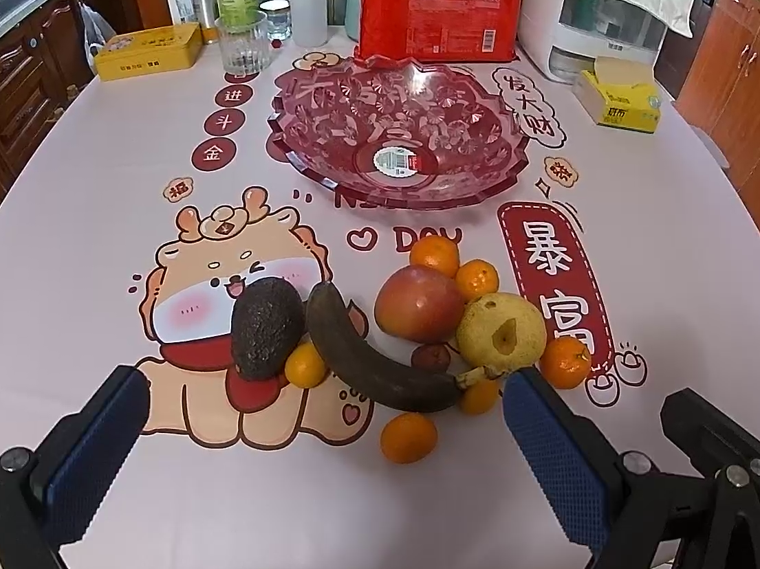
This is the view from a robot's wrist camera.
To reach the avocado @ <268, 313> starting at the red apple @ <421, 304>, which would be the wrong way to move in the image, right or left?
Right
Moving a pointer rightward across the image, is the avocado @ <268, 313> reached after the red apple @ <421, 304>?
No
